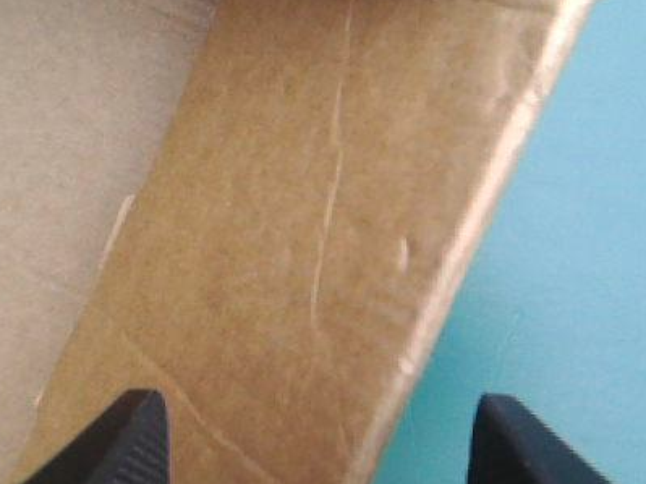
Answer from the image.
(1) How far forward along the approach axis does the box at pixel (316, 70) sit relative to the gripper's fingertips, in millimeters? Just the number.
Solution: 50
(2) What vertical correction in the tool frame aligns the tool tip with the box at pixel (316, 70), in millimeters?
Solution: 50 up
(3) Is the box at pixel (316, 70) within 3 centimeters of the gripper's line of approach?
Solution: No
